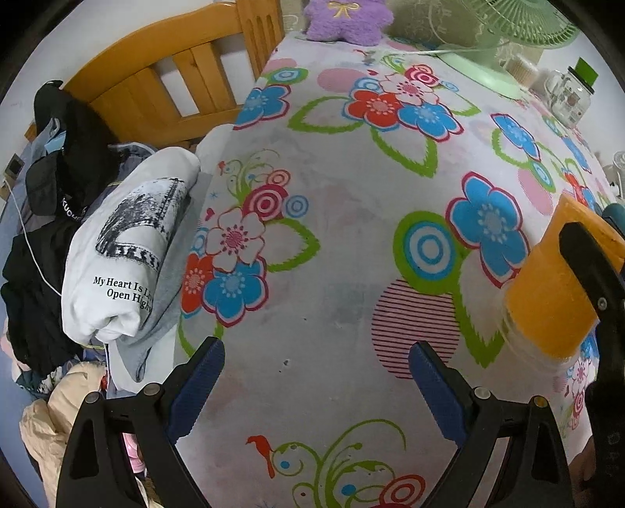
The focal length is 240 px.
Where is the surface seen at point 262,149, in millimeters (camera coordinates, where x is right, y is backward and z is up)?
(-42, -173, 99)

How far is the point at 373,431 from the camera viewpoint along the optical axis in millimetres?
111

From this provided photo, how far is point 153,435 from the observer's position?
44mm

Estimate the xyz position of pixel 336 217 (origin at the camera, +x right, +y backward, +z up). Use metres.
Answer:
(0.014, -0.150, 0.035)

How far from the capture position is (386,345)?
0.414 ft

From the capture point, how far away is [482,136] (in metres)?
0.174

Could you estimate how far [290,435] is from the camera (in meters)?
0.113

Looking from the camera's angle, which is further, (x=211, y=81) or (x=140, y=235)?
(x=211, y=81)

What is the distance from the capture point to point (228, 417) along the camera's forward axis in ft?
0.383

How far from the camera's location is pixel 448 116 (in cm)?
18.3

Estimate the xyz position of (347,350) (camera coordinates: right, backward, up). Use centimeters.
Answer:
(1.8, -12.7, -4.3)

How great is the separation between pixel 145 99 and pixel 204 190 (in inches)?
14.81

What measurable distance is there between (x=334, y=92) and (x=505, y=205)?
0.195 meters

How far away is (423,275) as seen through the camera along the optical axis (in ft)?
0.449

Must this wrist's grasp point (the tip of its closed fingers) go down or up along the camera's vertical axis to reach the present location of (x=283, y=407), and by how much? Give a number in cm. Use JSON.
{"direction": "down", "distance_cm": 4.0}

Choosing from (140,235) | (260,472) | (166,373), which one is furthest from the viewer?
(166,373)

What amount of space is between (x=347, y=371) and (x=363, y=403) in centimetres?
2.1

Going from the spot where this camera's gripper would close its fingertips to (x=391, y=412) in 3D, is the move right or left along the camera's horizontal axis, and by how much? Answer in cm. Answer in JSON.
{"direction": "right", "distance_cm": 4.3}

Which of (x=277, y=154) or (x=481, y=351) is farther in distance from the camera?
(x=277, y=154)

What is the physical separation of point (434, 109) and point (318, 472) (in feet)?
1.063

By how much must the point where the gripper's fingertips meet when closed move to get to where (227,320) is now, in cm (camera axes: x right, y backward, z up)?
(-5.2, -0.4, 0.6)

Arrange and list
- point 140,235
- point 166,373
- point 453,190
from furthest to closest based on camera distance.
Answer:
point 166,373, point 140,235, point 453,190

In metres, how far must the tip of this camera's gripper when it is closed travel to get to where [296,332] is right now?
0.010

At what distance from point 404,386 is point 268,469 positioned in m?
0.095

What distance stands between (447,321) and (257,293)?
116mm

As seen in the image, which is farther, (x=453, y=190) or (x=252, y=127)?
(x=252, y=127)

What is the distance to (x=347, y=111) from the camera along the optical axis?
0.184 metres
